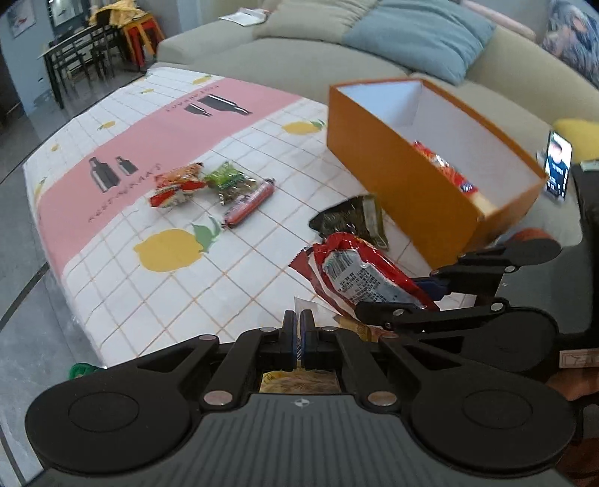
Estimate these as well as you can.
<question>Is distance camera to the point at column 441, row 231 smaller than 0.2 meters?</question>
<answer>no</answer>
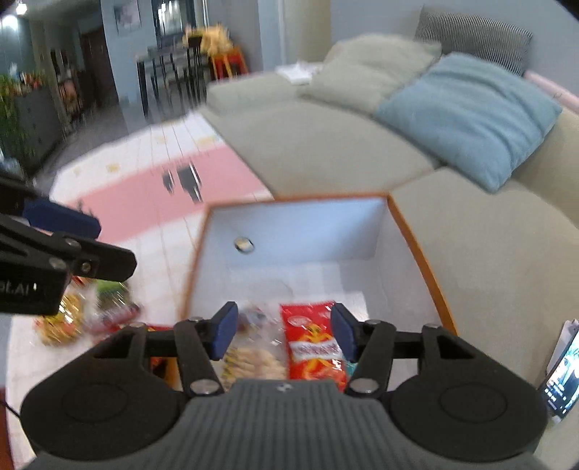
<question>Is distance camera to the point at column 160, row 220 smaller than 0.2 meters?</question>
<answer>no</answer>
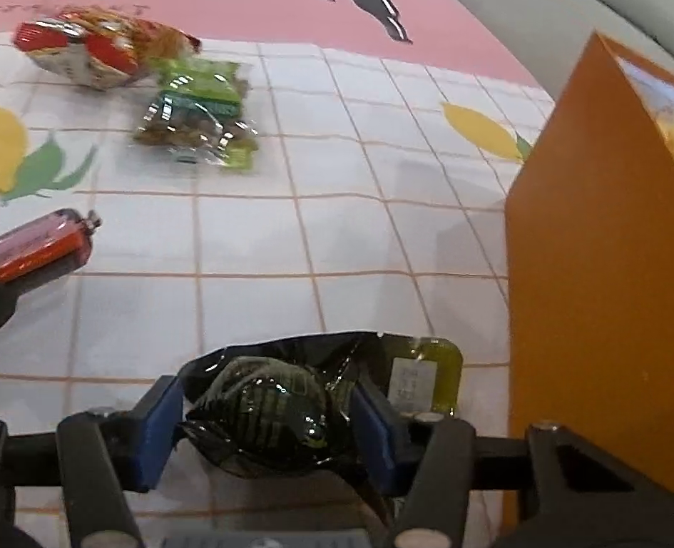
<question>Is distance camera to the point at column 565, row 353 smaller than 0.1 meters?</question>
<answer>no</answer>
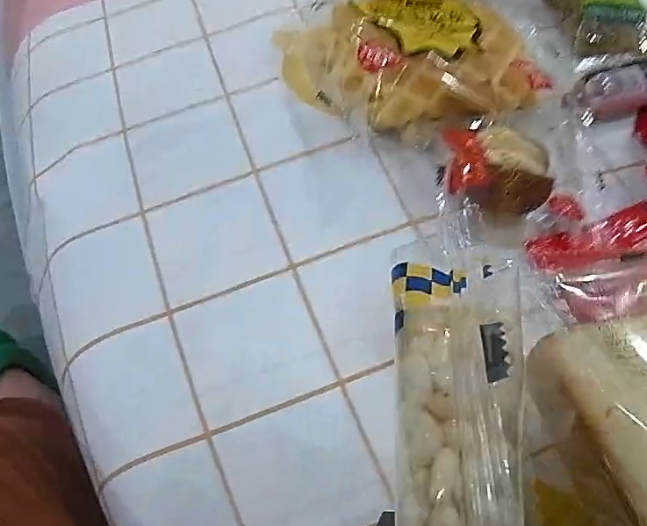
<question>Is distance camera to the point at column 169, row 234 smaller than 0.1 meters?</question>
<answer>no</answer>
